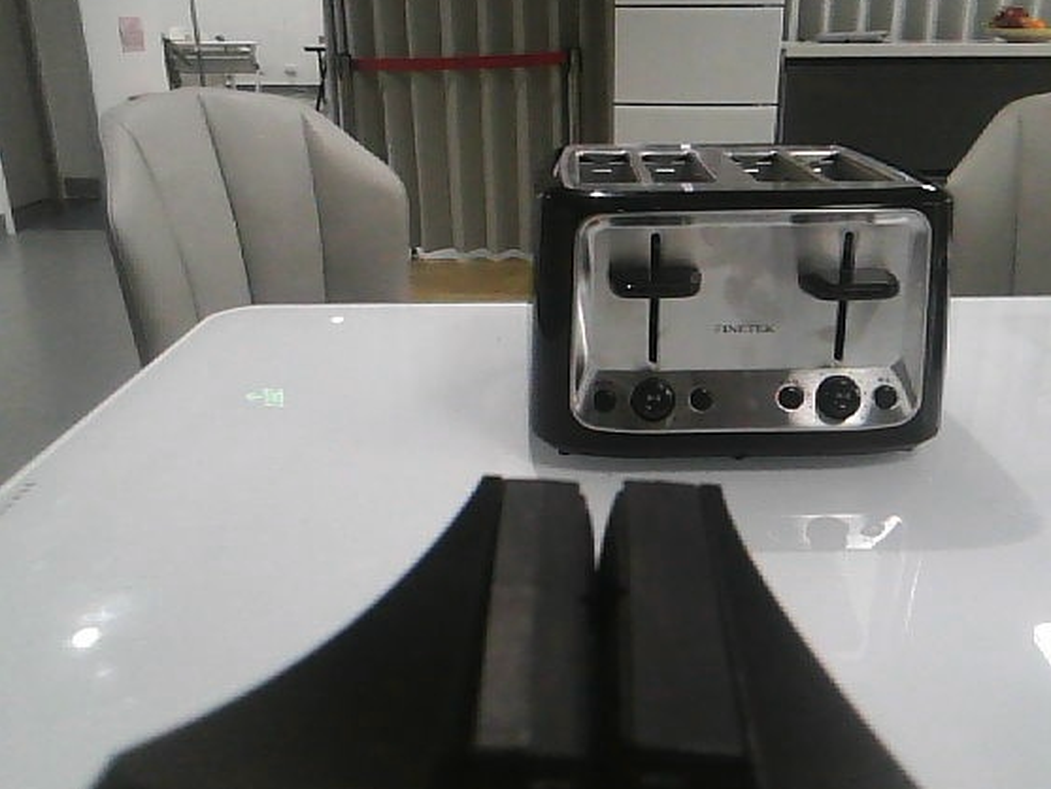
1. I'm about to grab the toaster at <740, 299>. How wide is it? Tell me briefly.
Around 24.9 cm across.
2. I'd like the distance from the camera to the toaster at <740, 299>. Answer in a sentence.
The depth is 55.8 cm.
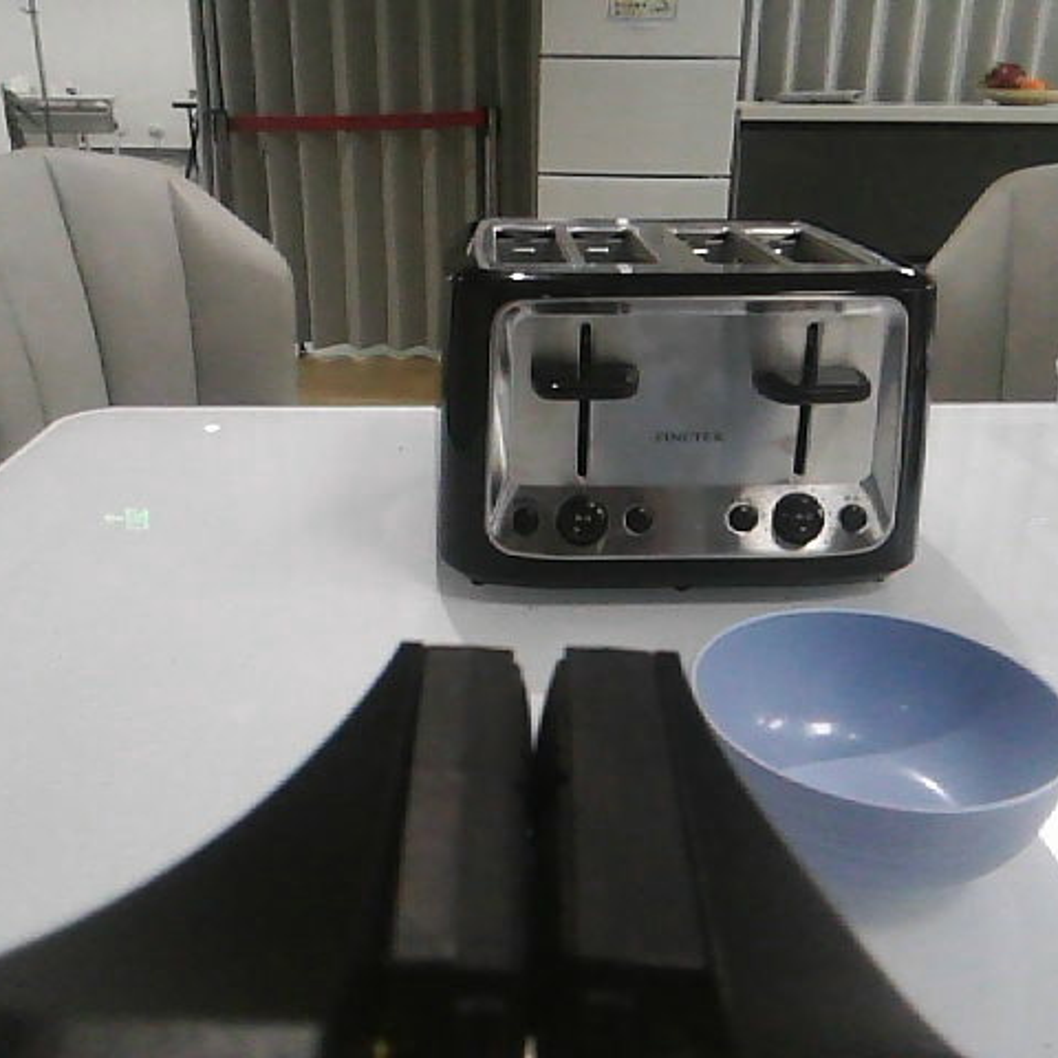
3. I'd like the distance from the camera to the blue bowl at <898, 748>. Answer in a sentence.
The depth is 43.9 cm.
